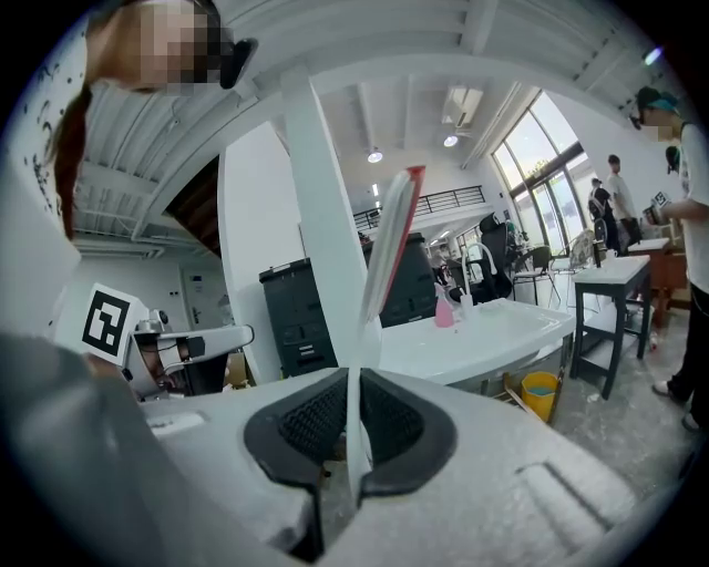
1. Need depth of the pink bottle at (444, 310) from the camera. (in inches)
Around 28.2 inches
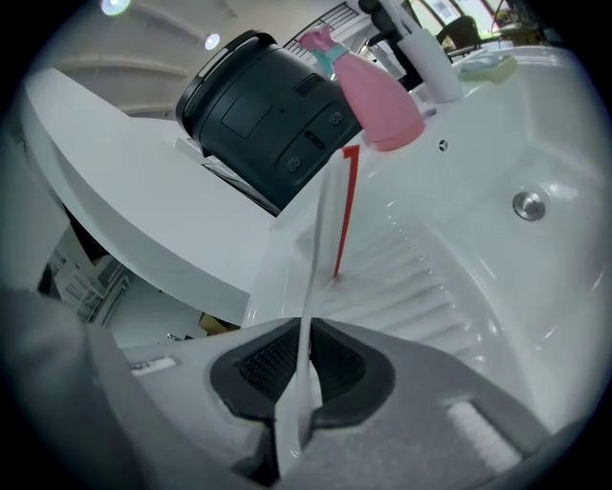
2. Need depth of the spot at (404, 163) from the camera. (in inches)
Around 5.4 inches
